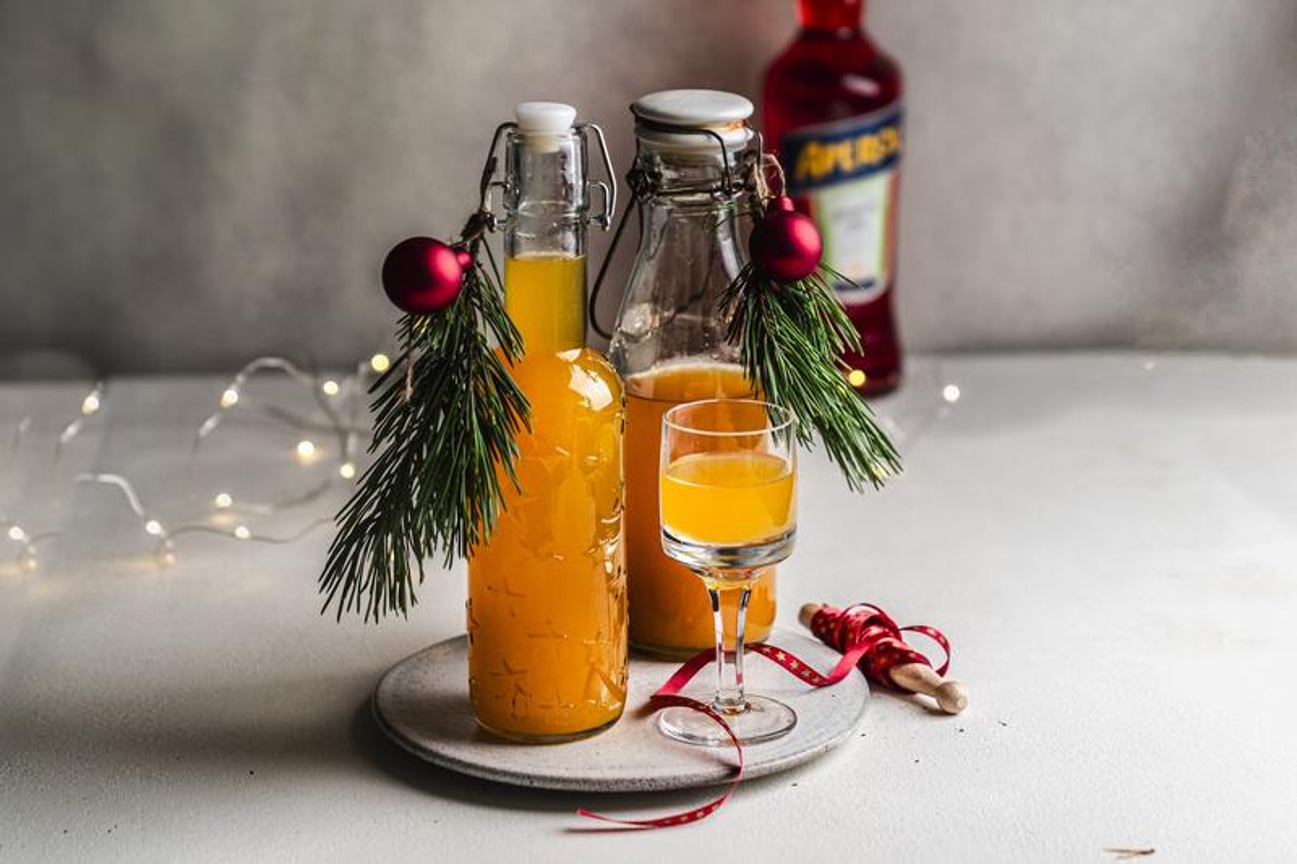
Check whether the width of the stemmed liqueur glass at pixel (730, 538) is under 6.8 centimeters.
yep
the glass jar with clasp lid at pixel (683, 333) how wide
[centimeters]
6 centimeters
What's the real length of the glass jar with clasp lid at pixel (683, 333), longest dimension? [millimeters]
225 millimeters
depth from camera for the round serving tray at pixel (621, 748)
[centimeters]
97 centimeters
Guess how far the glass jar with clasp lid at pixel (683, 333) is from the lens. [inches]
40 inches
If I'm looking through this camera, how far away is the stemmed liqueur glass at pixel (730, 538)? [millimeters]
959 millimeters
